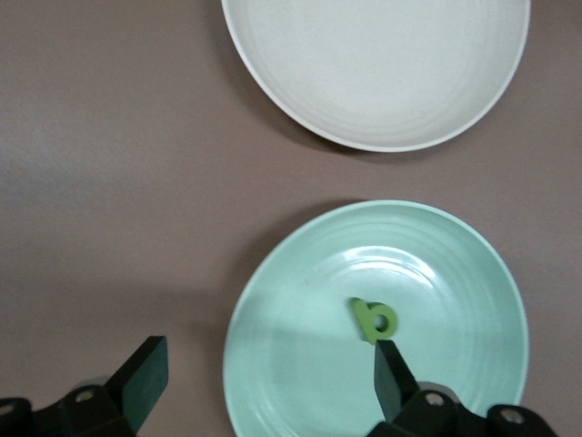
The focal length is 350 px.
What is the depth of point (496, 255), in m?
0.225
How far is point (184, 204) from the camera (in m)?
0.221
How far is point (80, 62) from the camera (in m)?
0.209
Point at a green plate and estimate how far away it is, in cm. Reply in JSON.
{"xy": [300, 357], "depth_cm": 22.8}
